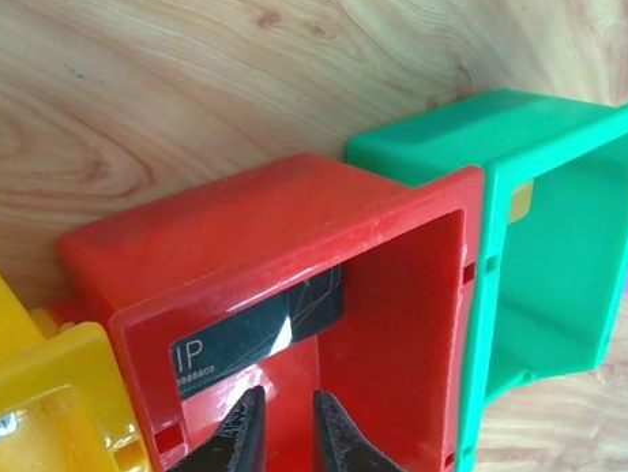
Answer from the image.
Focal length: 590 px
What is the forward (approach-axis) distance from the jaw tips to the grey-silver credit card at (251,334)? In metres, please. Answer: 0.050m
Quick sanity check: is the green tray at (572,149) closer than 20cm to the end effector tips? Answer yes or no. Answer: yes
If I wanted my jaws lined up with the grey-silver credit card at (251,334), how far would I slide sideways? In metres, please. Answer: left 0.014m
